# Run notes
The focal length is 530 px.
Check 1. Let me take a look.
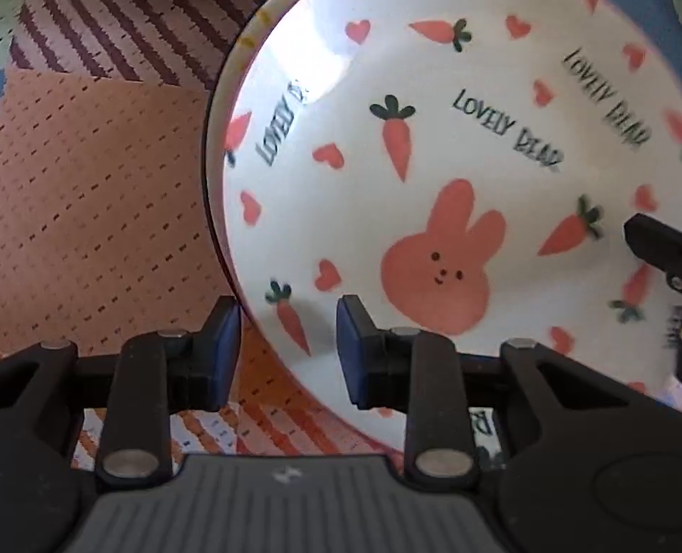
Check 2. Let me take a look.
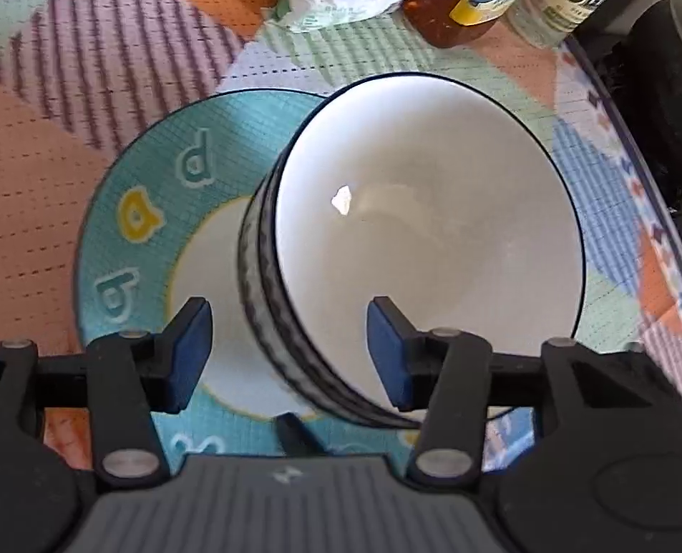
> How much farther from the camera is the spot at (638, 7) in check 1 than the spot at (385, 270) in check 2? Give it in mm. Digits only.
69
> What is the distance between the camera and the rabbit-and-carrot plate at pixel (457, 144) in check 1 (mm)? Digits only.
195
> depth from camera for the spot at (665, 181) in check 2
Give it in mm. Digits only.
512
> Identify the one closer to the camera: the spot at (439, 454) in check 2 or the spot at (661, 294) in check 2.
spot at (439, 454) in check 2
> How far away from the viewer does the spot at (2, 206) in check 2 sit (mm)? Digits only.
224
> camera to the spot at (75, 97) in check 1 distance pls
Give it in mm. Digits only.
199
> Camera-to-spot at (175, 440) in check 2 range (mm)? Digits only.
202
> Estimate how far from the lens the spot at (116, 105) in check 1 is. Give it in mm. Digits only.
202
